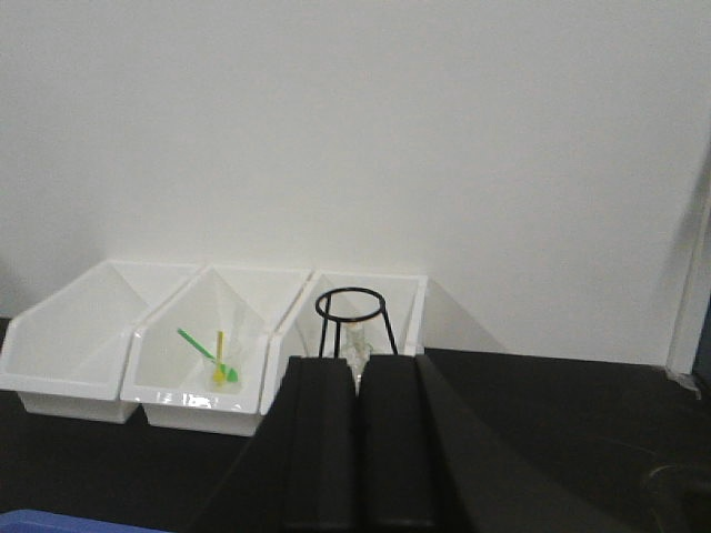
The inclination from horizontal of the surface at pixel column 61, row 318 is 86°.
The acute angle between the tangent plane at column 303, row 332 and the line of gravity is 1°.
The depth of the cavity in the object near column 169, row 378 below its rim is 101 millimetres.
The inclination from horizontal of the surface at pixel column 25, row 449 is 0°.
